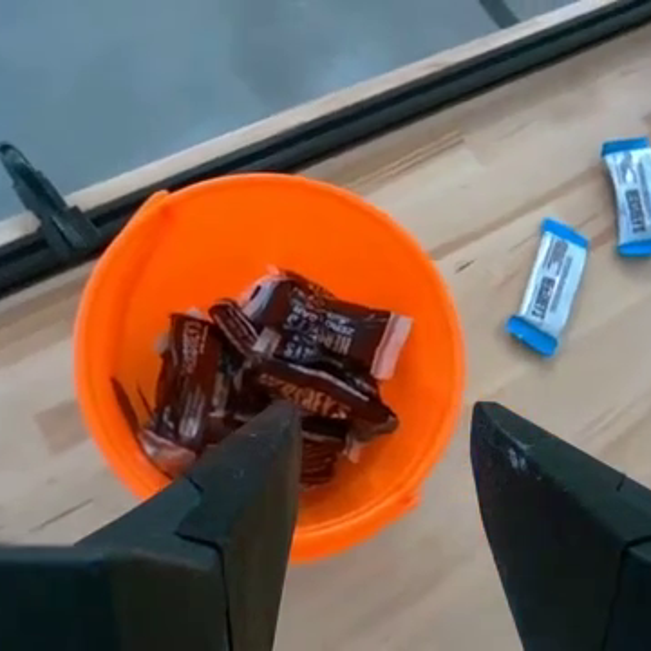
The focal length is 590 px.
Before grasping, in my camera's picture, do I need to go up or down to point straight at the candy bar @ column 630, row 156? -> Up
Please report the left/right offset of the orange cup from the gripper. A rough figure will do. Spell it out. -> Five centimetres left
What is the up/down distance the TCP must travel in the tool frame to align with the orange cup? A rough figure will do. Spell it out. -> One centimetre up
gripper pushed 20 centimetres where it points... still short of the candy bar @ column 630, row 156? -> Yep
